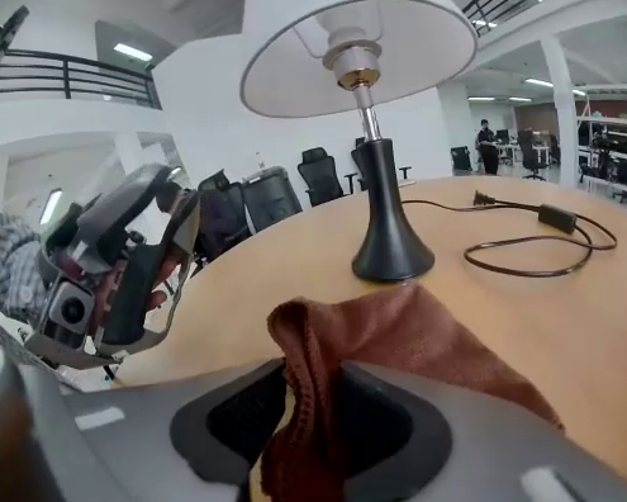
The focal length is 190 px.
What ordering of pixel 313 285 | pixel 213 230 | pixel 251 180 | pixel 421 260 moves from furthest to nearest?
pixel 251 180 > pixel 213 230 > pixel 313 285 > pixel 421 260

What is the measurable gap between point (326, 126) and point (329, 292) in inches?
103.18

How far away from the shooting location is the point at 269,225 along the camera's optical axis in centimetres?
214.7

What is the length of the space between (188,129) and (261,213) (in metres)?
1.826

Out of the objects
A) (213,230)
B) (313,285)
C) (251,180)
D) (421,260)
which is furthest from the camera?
(251,180)

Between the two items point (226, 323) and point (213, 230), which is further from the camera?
point (213, 230)

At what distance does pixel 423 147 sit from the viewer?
2.254 m

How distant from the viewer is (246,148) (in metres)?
2.352

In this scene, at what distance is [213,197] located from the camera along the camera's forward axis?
1.205 meters

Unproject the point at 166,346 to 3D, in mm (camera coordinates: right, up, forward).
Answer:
(-199, -125, 201)

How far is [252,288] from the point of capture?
0.884 feet

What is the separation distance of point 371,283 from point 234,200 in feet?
5.027

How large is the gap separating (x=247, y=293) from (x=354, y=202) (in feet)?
1.503

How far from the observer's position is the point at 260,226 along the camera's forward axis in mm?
2162

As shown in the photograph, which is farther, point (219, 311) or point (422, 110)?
point (422, 110)

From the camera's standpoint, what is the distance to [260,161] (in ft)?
7.899

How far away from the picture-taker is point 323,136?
7.488 ft

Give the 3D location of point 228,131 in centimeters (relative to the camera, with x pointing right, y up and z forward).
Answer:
(-113.5, 163.2, 226.7)

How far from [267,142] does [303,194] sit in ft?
2.730

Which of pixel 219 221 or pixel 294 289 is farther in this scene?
pixel 219 221

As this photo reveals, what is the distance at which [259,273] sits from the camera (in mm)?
316

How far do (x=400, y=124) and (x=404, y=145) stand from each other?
0.272 metres

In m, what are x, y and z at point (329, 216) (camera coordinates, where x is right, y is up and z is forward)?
(0.045, 0.096, 0.521)
